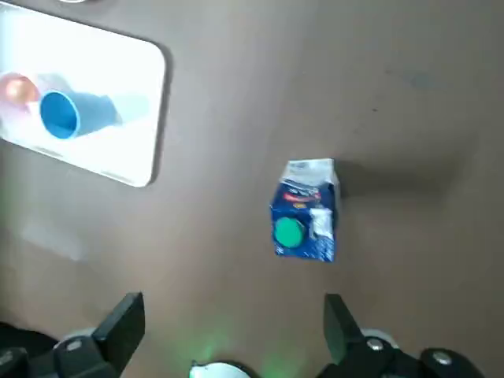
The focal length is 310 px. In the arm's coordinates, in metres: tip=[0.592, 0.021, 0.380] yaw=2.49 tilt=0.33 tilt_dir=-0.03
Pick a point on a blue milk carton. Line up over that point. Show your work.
Blue milk carton: pixel (303, 206)
Going straight down, the gripper lands at: (310, 155)
Error right in the picture ≈ 0.014 m, ignoring height (the point only appears left of the landing spot because of the viewpoint)
Error up in the picture ≈ -0.010 m
Picture right, in the arm's axes = (cos(yaw), sin(yaw)) = (cos(2.49), sin(2.49)) = (-0.795, 0.606)
Picture up, in the arm's axes = (-sin(yaw), cos(yaw)) = (-0.606, -0.795)
Move = error right * picture right + error up * picture up = 0.014 * (-0.795, 0.606) + (-0.010) * (-0.606, -0.795) = (-0.005, 0.016) m
New position = tip + move = (0.592, 0.021) + (-0.005, 0.016) = (0.587, 0.037) m
Length of the move = sqrt((-0.005)^2 + 0.016^2) = 0.017 m
Lined up to begin with (within 0.02 m)? 0.017 < 0.02, so yes
